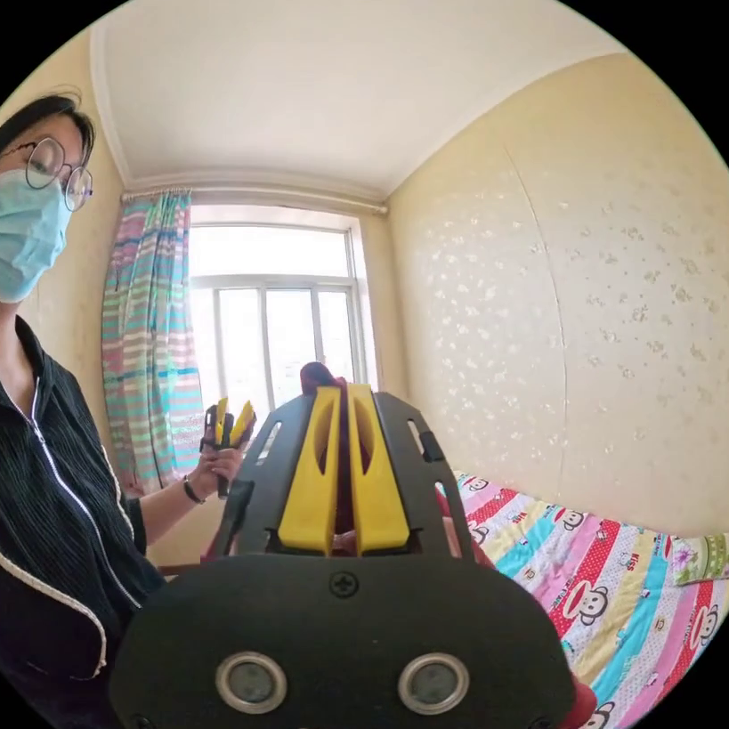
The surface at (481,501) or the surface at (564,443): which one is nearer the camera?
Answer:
The surface at (564,443).
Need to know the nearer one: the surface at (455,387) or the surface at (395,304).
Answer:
The surface at (455,387).
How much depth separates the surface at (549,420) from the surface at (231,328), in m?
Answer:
0.66 m.
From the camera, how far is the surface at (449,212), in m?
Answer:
1.54 m.
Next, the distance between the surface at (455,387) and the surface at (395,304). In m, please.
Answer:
0.91 m.
